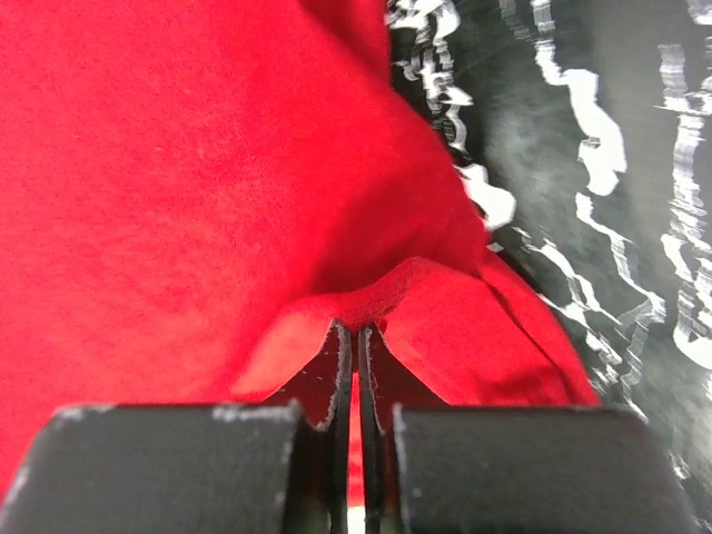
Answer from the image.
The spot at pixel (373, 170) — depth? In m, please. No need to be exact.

0.19 m

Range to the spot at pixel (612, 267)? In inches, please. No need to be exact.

8 in

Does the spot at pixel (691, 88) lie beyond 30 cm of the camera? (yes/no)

no

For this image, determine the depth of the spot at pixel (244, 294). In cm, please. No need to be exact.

24 cm

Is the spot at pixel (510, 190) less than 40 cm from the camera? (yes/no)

yes

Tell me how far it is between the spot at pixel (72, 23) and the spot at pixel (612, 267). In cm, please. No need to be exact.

27 cm

